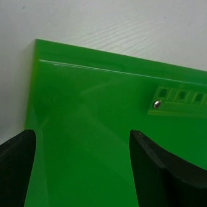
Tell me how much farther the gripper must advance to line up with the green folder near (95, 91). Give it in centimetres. 4.2 centimetres.
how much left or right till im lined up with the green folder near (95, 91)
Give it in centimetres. Right by 0.9 centimetres.
